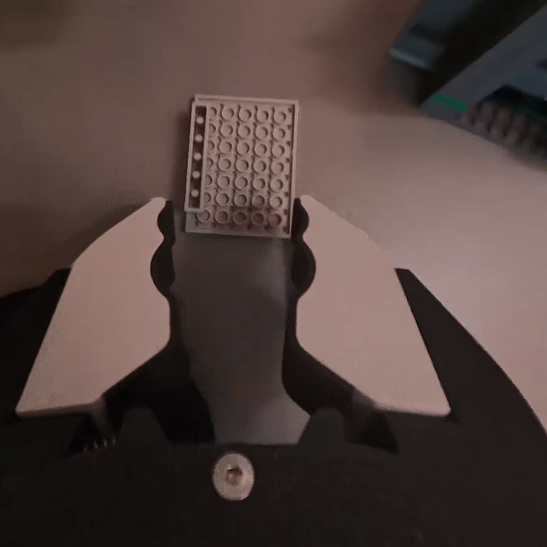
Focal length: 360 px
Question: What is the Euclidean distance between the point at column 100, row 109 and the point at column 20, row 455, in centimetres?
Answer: Approx. 15 cm.

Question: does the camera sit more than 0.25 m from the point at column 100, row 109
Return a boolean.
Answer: False

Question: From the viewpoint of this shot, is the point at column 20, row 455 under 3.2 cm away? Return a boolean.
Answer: False

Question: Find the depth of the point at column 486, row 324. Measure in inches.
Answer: Approx. 7 in.

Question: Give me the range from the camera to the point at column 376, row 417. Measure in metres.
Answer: Approx. 0.07 m.

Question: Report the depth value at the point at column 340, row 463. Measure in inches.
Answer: Approx. 2 in.

